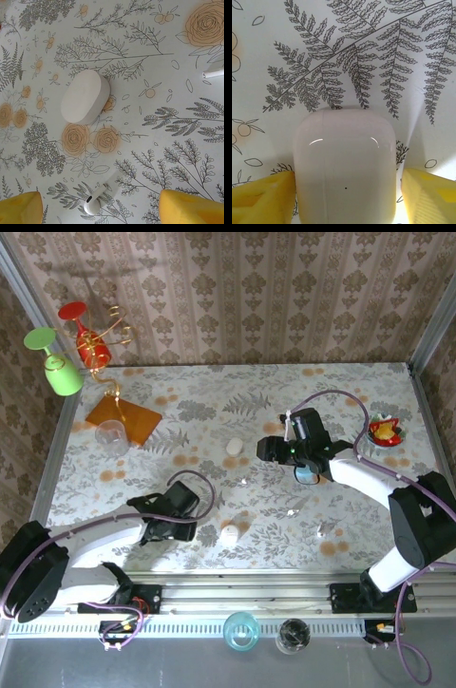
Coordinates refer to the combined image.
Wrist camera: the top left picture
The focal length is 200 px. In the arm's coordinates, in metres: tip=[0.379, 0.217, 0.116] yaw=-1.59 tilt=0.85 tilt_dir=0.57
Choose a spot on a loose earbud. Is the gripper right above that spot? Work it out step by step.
Loose earbud: at (91, 204)
Where the gripper would land: (161, 186)
Offset right in the picture ≈ -0.067 m
Offset up in the picture ≈ -0.017 m
Picture right, in the arm's axes = (cos(yaw), sin(yaw)) = (cos(-1.59), sin(-1.59)) = (-0.019, -1.000)
Picture up, in the arm's axes = (-sin(yaw), cos(yaw)) = (1.000, -0.019)
Move = offset right × picture right + offset up × picture up = -0.067 × (-0.019, -1.000) + (-0.017) × (1.000, -0.019) = (-0.016, 0.067) m
Target = tip + move = (0.379, 0.217) + (-0.016, 0.067) = (0.363, 0.284) m
Distance to move = √((-0.016)² + 0.067²) = 0.069 m
Lined up (within 0.02 m)? 0.069 ≥ 0.02, so no
